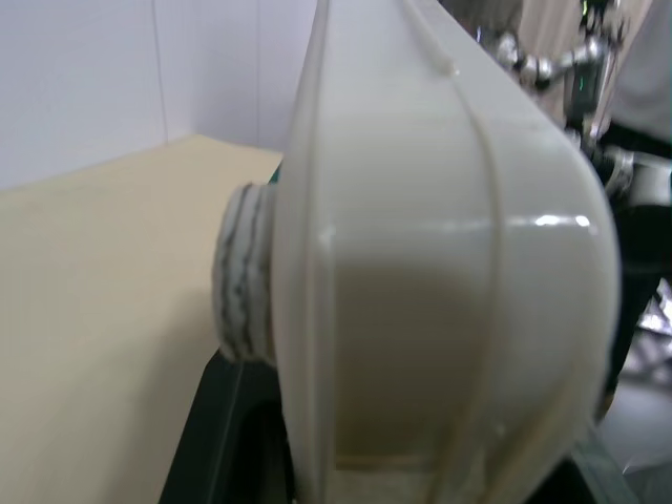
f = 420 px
The estimated depth of the spot at pixel (469,399) from the camera is 6.4 cm.
The estimated depth of the spot at pixel (420,322) from the camera is 6.1 cm.
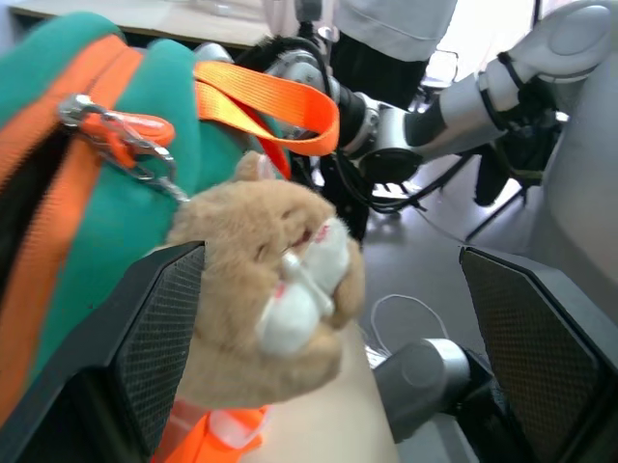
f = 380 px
The estimated depth of the spot at pixel (549,354) from the camera is 6.8 cm.
The estimated depth of the spot at pixel (164,125) from the camera is 12.6 cm.
